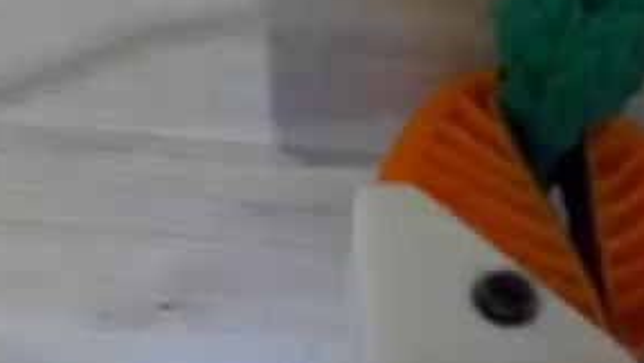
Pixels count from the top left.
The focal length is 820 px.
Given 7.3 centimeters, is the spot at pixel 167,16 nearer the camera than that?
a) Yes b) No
b)
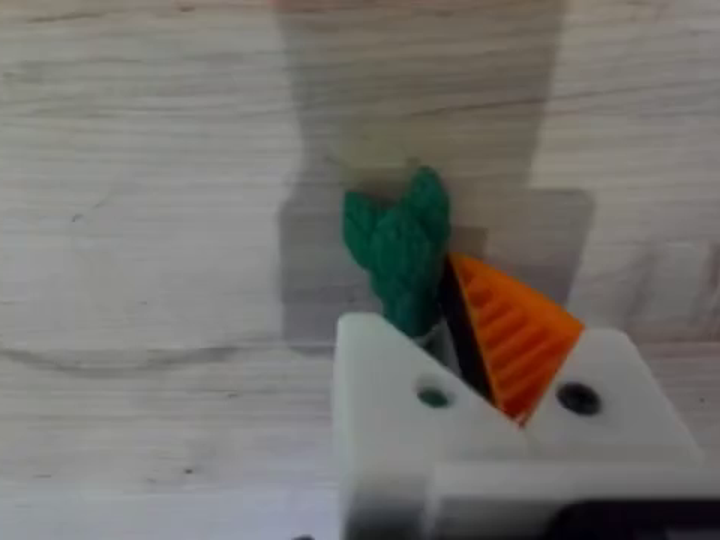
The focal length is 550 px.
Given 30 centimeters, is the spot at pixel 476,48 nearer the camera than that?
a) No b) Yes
b)
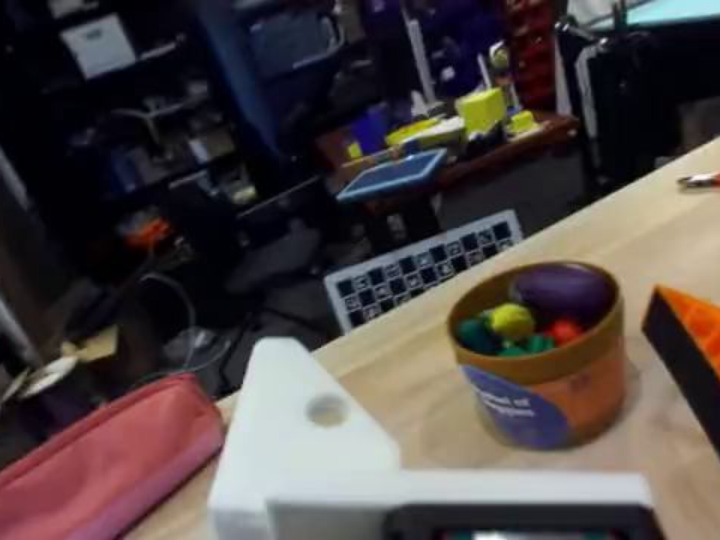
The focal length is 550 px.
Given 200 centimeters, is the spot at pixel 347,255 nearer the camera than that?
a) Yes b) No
b)
